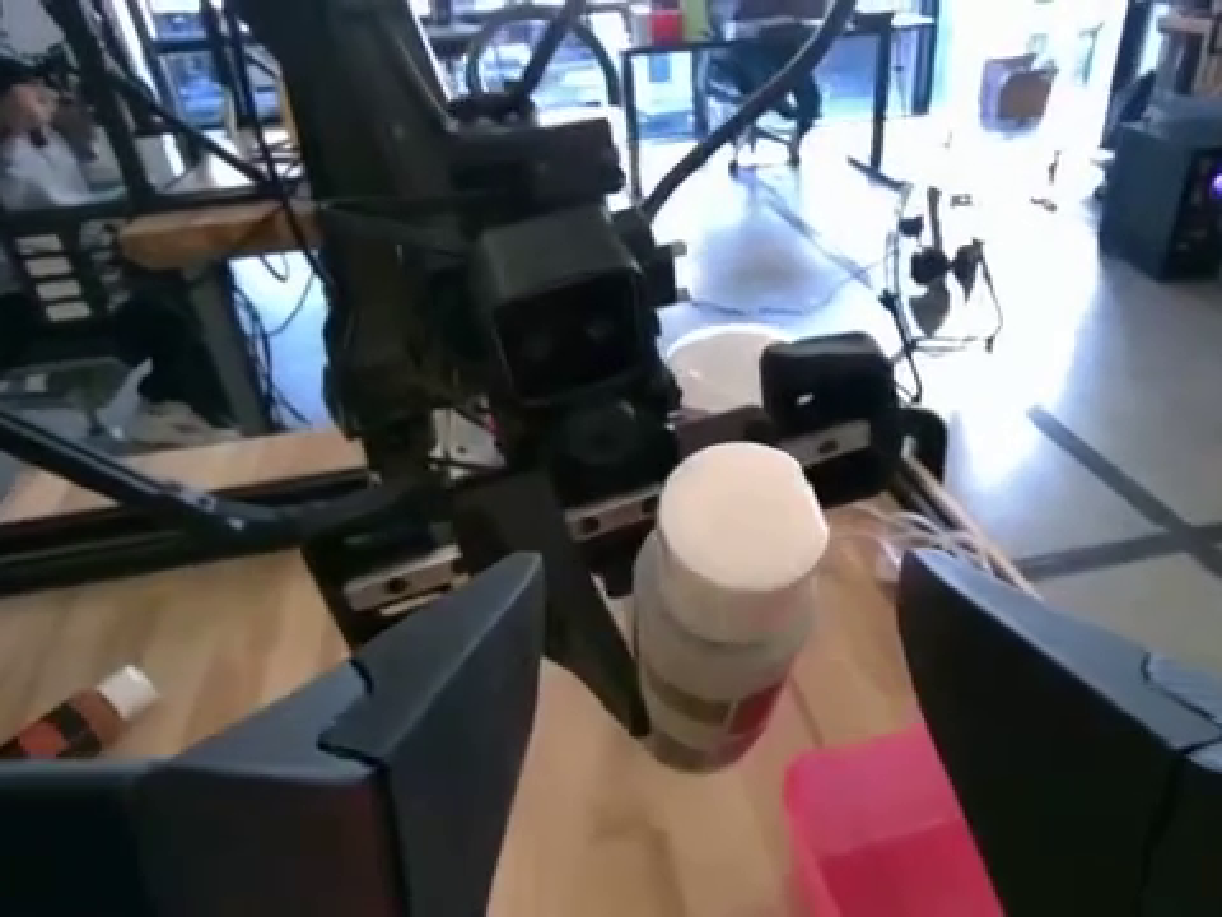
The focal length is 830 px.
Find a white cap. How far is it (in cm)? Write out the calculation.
Position in the image: (744, 526)
Edge pixels: (732, 445), (757, 637)
Apparent size = √((757 - 732)² + (637 - 445)²) = 194 px
Actual size ≈ 3.0 cm
Depth = focal length × actual size / apparent size = 830 × 3.0 / 194 = 12.8 cm
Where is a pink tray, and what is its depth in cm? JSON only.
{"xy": [884, 852], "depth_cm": 39.4}
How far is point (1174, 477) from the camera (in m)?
2.088
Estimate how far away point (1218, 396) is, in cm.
240.9
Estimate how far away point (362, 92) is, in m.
0.364
